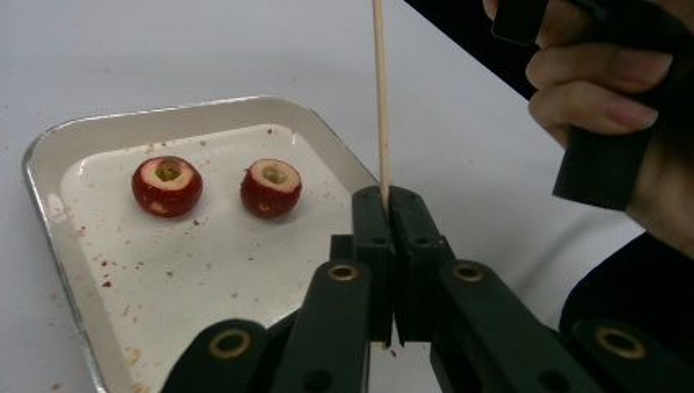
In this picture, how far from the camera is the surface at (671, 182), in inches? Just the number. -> 5.0
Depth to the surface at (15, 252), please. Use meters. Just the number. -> 0.138
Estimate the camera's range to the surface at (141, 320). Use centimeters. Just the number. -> 13.5
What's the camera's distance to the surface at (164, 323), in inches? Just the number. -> 5.4
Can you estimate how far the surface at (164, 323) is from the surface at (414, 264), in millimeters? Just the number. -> 111
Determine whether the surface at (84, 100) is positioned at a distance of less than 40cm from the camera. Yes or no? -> yes
